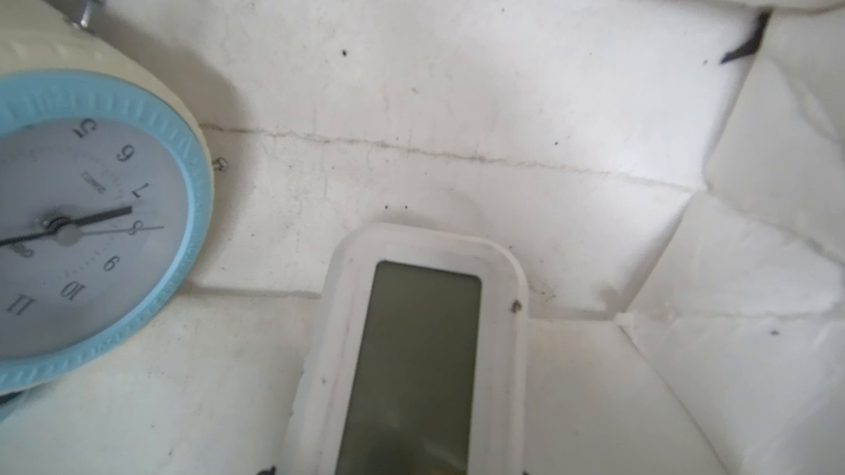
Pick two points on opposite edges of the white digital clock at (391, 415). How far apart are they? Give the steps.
True size: about 5.2 cm
Endpoints: (292, 414), (522, 418)
Size in the image = sqrt((522 - 292)^2 + (418 - 414)^2) = 230 px
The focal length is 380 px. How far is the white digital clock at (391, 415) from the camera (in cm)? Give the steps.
Depth = focal length * true size / size in the image = 380 * 5.2 / 230 = 8.6 cm
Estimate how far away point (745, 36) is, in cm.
11.6
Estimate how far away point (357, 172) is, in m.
0.14
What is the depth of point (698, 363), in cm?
12.0
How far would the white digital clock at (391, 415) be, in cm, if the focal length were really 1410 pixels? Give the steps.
Depth = focal length * true size / size in the image = 1410 * 5.2 / 230 = 31.9 cm
